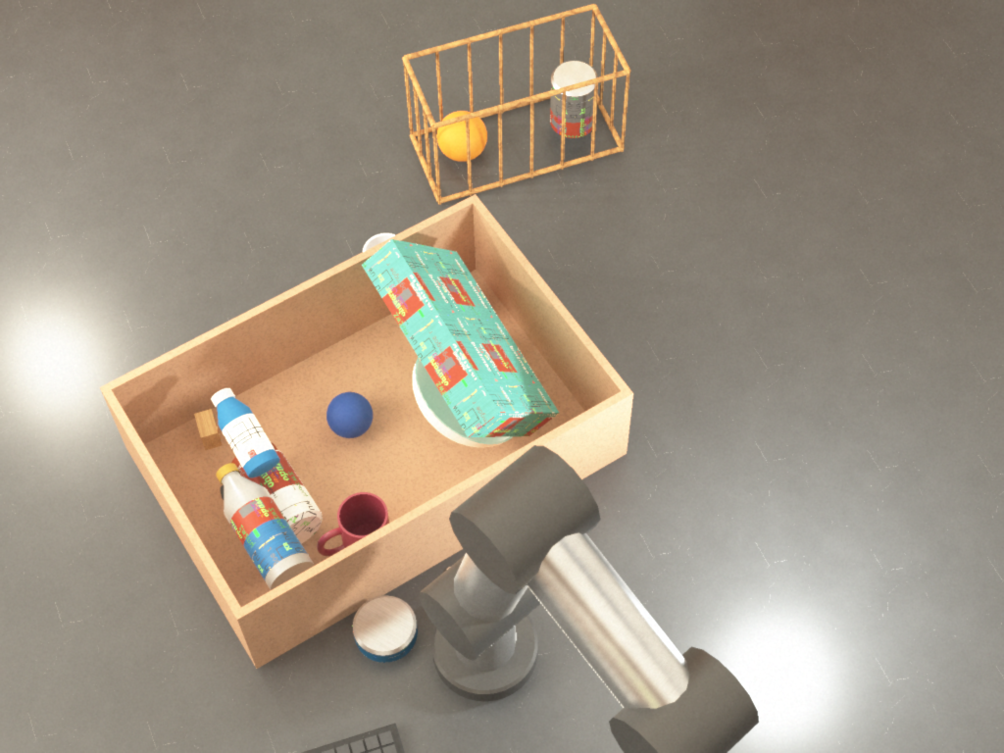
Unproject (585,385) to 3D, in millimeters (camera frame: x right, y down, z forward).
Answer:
(119, 13, 2285)

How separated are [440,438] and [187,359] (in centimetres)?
37.7

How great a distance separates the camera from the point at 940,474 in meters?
2.286

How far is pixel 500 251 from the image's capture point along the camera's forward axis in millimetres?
2328

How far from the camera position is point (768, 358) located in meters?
2.389

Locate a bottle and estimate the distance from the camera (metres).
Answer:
(262, 528), 2.108 metres

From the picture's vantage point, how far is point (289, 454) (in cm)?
231.2

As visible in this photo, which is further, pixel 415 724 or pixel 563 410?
pixel 563 410

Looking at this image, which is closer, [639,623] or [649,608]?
[639,623]

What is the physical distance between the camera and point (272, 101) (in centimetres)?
265.8

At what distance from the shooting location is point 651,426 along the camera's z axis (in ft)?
7.650

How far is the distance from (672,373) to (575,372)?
168 millimetres

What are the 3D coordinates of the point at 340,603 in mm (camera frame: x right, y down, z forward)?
(-215, 302, 2142)

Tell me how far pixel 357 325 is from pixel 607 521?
0.482 metres

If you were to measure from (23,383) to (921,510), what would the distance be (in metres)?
1.314

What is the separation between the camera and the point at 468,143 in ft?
8.011

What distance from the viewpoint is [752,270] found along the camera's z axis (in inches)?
97.31

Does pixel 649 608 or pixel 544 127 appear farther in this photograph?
pixel 544 127
